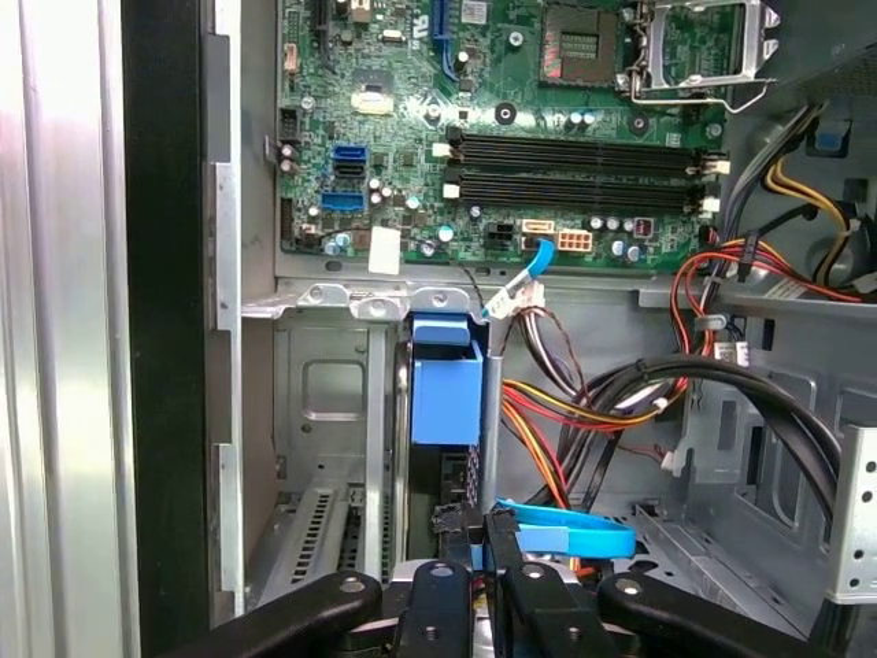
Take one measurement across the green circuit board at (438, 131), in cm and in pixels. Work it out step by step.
True span ≈ 24.6 cm
Opposite edges: (279, 129), (722, 137)
Span in the image = √((722 - 279)² + (137 - 129)²) = 443 px
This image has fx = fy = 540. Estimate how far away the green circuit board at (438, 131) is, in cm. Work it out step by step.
Depth = focal length · true span / span in the image = 540 · 24.6 / 443 = 30.0 cm
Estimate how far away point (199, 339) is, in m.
0.143
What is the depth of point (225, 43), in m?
0.140
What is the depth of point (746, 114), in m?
0.316
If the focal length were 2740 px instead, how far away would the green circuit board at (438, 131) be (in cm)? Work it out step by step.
Depth = focal length · true span / span in the image = 2740 · 24.6 / 443 = 152.2 cm
